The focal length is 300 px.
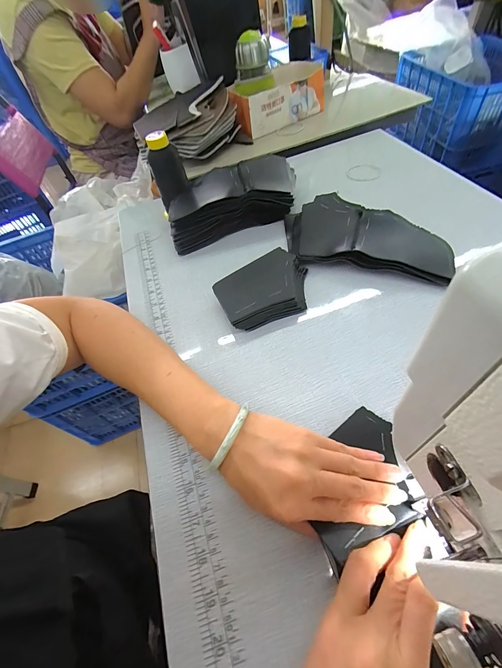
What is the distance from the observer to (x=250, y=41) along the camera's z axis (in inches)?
20.56

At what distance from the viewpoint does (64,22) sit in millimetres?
750

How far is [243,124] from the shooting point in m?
0.57

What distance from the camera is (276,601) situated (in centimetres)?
20.9

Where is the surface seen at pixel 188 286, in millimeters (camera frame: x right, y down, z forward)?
(-86, -65, 408)

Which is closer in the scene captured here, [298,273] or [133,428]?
[298,273]

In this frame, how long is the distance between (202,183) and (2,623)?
491 millimetres

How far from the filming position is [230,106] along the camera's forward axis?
0.55 metres

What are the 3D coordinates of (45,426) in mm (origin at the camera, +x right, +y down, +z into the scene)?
(-799, 359, 1154)

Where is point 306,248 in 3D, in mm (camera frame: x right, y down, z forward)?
(72, -112, 389)

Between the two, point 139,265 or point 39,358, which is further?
point 139,265

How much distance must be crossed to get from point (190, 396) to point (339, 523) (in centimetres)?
14.8

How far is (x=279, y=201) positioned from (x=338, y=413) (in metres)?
0.30

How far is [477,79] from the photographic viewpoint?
1.26 meters

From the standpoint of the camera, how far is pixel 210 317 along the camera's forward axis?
36.9 cm

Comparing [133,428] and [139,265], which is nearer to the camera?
[139,265]

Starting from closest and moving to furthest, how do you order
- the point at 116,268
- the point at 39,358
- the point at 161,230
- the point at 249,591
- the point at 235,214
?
the point at 249,591 < the point at 39,358 < the point at 235,214 < the point at 161,230 < the point at 116,268

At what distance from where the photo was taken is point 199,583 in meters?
0.22

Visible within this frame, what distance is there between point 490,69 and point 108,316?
1.86m

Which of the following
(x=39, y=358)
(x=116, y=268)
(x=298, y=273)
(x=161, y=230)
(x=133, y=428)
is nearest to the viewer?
(x=39, y=358)

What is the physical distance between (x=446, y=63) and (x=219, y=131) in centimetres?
131.6

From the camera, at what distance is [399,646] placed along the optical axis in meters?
0.15

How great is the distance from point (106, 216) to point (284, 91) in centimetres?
42.9
